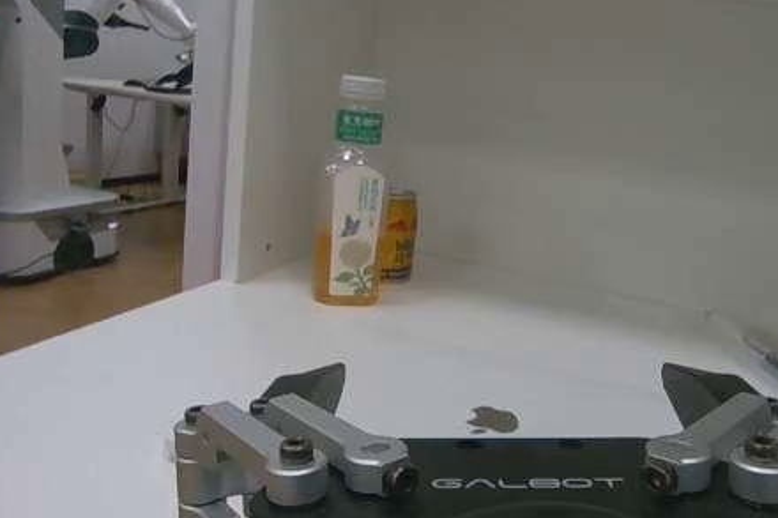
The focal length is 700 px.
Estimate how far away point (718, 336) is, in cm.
66.9
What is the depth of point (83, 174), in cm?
379.3
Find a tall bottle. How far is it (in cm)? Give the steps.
Location: (354, 186)
Edges: (344, 305), (360, 76)
Apparent span = √((360 − 344)² + (305 − 76)²) = 230 px
Real span ≈ 20.4 cm
Distance = focal length × real span / apparent span = 700 × 20.4 / 230 = 62.1 cm
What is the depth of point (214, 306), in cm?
58.7
